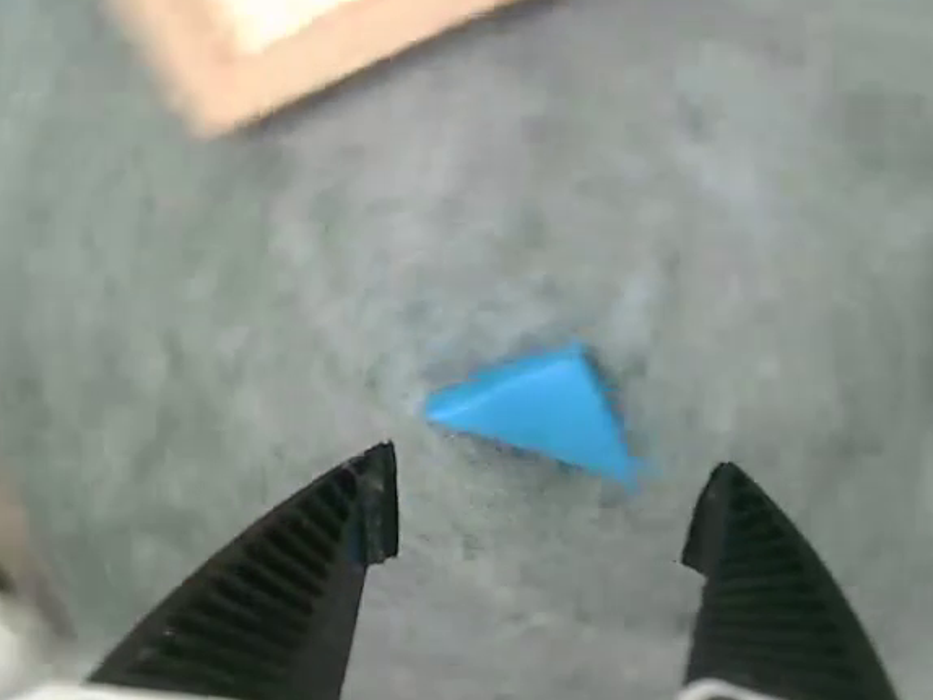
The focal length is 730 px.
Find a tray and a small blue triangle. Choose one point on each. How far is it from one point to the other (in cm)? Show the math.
Tray: pixel (348, 31), depth ≈ 11.4 cm
Small blue triangle: pixel (548, 410), depth ≈ 14.5 cm
Offset in the image plane ≈ 7.1 cm
Depth offset = 14.5 - 11.4 = 3.1 cm
Straight-line distance = √(offset in the image plane² + depth offset²) = √(7.1² + 3.1²) = 7.7 cm
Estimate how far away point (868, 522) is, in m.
0.161
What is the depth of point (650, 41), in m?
0.120
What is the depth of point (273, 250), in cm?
14.3
